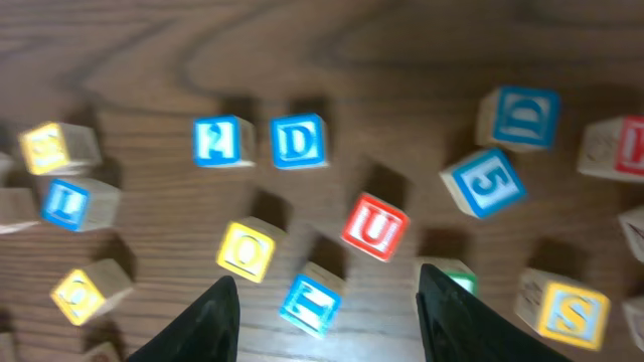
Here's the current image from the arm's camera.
Q: The blue-framed cube at pixel (298, 131) doesn't move. Which direction in the frame, up or down, does the yellow cube at pixel (252, 236) have to travel to reach it? Return JSON.
A: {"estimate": "up"}
Q: If the gripper travels 30 cm the way it's pointing, do its fingertips stop short of the point level with the blue-framed cube at pixel (298, 131)? Return JSON.
A: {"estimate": false}
Q: If we want the gripper farther from the yellow cube at pixel (252, 236), do we nudge it right or left? Return JSON.
A: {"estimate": "right"}
Q: Is the blue-framed cube at pixel (298, 131) offset to the left relative to the end effector? Return JSON.
A: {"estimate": true}
Q: Judging by the picture, is the blue cube at pixel (222, 132) right of the gripper or left of it? Return JSON.
A: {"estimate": "left"}
Q: fingertips past the blue cube at pixel (222, 132) after moving the gripper 6 cm forward? Return JSON.
A: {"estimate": false}
Q: Toward the yellow cube at pixel (252, 236), does the blue cube at pixel (222, 132) need to move up or down in the image? Return JSON.
A: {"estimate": "down"}
